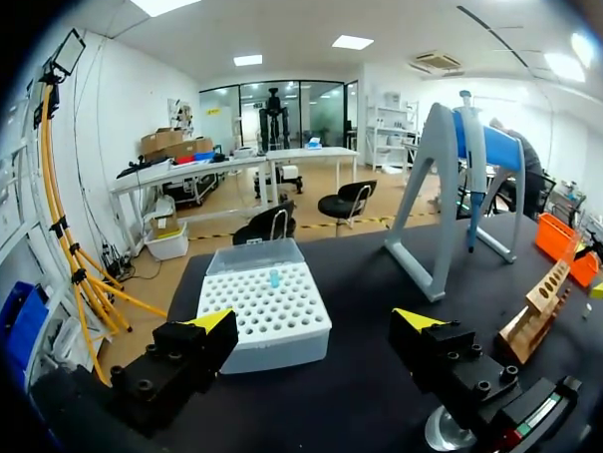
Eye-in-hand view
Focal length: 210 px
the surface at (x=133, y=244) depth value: 1690 mm.
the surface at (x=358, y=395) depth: 156 mm.
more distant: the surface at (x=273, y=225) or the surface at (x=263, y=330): The surface at (x=273, y=225).
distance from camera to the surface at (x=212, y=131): 4938 mm.
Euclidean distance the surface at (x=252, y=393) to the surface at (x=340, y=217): 1277 mm.
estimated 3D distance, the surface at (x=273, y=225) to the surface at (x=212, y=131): 5163 mm.
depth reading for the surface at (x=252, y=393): 162 mm.
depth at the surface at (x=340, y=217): 1380 mm.
